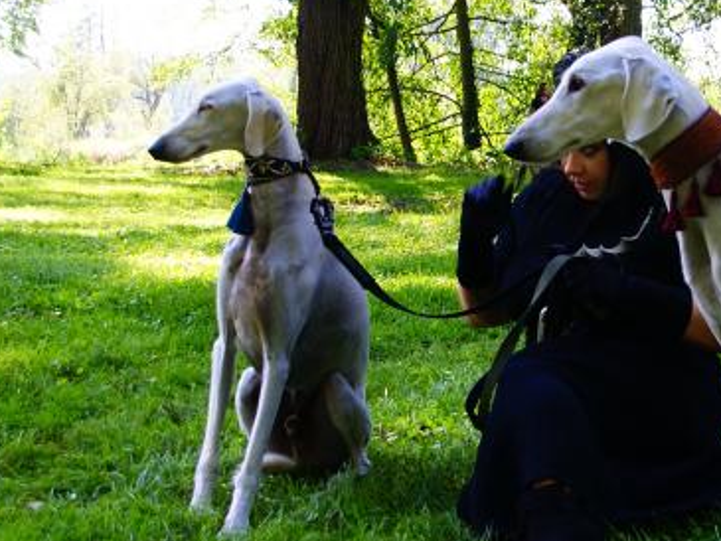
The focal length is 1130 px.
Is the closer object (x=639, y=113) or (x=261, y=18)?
(x=639, y=113)

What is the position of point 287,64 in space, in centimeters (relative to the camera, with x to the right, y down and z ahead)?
(-203, -606, 3423)

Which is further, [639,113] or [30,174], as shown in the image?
[30,174]

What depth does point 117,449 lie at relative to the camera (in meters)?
5.44

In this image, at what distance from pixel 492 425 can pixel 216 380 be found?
120cm

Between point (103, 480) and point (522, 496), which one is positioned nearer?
point (522, 496)

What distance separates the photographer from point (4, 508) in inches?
183

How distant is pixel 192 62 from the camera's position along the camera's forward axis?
35.1m

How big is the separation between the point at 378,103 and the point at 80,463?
28.7 meters

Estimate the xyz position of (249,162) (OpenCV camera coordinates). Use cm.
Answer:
(-41, -41, 452)

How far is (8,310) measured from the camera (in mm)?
8062

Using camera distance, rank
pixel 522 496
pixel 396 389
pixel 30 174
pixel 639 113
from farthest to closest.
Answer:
pixel 30 174
pixel 396 389
pixel 522 496
pixel 639 113

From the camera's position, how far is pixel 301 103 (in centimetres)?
1814

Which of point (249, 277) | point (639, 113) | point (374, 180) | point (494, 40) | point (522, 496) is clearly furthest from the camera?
point (494, 40)

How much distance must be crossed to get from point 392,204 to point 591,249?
951 cm

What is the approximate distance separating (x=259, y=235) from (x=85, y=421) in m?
1.75

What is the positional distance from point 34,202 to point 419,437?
10836mm

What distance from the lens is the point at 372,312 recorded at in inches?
305

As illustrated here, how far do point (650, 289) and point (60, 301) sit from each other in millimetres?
5242

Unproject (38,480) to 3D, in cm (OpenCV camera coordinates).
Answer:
(-134, 90, 504)

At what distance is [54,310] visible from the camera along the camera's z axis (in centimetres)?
806

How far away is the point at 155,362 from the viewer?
6.86 metres

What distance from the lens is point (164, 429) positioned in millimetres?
5691
